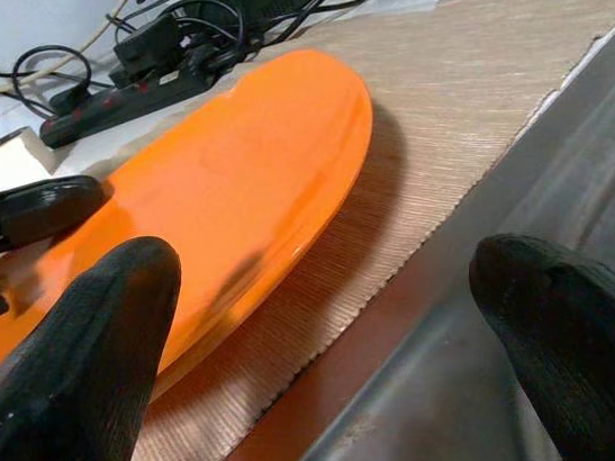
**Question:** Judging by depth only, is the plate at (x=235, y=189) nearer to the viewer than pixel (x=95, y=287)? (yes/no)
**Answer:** No

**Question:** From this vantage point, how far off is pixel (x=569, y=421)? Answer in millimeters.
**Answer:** 74 mm

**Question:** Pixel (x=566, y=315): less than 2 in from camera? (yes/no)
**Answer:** No

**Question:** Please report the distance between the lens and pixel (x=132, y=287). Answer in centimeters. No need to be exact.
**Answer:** 8 cm

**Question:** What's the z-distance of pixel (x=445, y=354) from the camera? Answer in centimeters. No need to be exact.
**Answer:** 11 cm

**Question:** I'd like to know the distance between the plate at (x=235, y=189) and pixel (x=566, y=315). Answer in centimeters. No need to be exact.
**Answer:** 15 cm

